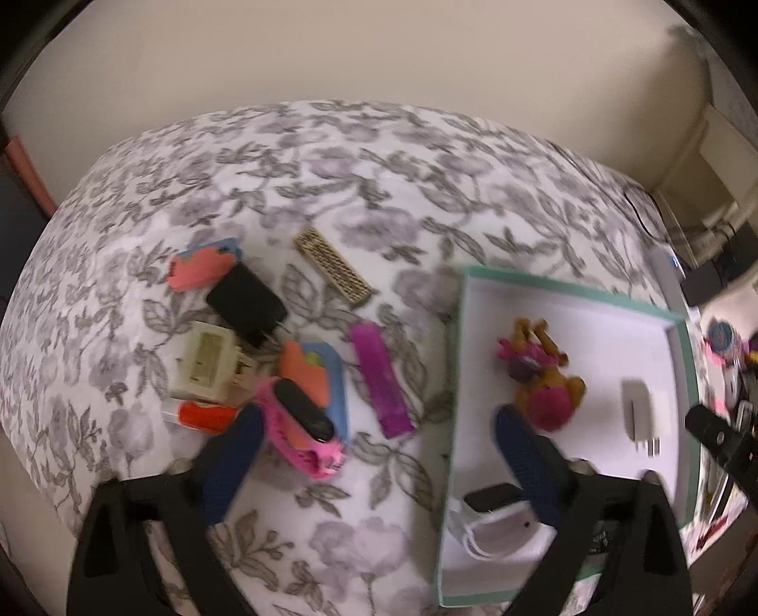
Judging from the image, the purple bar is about 0.081 m long.
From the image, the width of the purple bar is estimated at 0.020 m.
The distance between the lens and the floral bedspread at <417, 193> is 0.271 m.
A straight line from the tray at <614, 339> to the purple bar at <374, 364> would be 0.229 m long.
